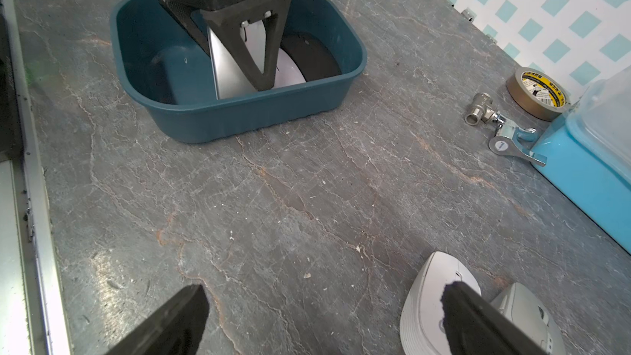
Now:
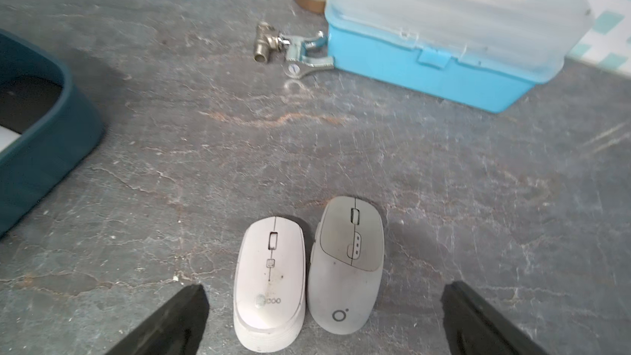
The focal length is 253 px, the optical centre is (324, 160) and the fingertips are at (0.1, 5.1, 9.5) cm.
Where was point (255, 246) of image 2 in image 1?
[443, 275]
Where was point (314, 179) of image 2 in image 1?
[492, 250]
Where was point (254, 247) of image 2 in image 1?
[442, 276]
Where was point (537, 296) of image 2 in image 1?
out of view
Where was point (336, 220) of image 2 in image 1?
[527, 307]
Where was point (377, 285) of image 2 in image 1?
out of view
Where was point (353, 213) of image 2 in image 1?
[542, 312]
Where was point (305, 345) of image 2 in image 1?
out of view
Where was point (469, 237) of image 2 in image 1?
out of view
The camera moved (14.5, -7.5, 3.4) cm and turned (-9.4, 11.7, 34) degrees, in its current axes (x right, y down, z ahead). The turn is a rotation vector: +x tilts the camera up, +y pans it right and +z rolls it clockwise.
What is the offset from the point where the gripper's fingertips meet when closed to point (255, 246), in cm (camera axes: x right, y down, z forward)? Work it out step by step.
Match in image 1: (443, 275)
Lens distortion: small
With the camera's turn undone = (443, 275) rotated by (9.4, -11.7, -34) degrees = (411, 162)
Disparity in x = 411 - 255 = 156 px
Pixels from centre = 411 - 324 = 87 px
Depth = (focal length · move right - pixels from centre · move ahead) / disparity = (253 · 14.5 - 87 · 3.4) / 156 = (3668.5 - 295.8) / 156 = 3372.7 / 156 = 21.6 cm
Right of the camera ≈ -5.9 cm
Down from the camera ≈ 6.8 cm
From the fingertips = (right, down, depth) - fingertips = (-5.9, 6.8, 21.6) - (0.1, 5.1, 9.5) = (-6.0, 1.7, 12.1) cm
Is that point where the fingertips would close? no
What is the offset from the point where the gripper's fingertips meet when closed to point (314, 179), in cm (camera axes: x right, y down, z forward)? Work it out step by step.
Match in image 1: (492, 250)
Lens distortion: small
With the camera's turn undone = (492, 250) rotated by (9.4, -11.7, -34) degrees = (433, 120)
Disparity in x = 433 - 314 = 119 px
Pixels from centre = 433 - 324 = 109 px
Depth = (focal length · move right - pixels from centre · move ahead) / disparity = (253 · 14.5 - 109 · 3.4) / 119 = (3668.5 - 370.6) / 119 = 3297.9 / 119 = 27.7 cm
Right of the camera ≈ -1.0 cm
Down from the camera ≈ 1.9 cm
From the fingertips = (right, down, depth) - fingertips = (-1.0, 1.9, 27.7) - (0.1, 5.1, 9.5) = (-1.1, -3.2, 18.2) cm
Is that point where the fingertips would close? no
